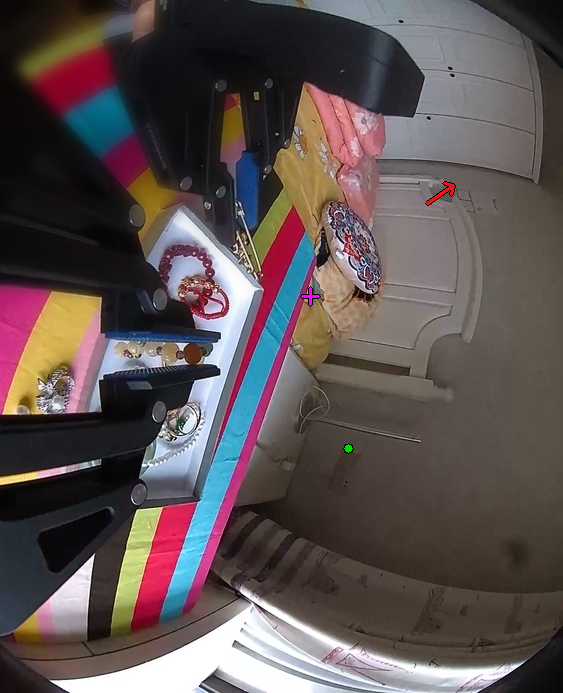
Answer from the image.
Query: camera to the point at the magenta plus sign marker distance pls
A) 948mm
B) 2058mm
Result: A
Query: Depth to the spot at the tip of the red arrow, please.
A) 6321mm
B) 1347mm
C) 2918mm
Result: B
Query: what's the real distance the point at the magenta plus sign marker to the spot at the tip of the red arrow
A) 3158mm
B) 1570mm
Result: B
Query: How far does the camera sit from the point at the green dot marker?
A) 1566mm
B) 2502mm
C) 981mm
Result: C
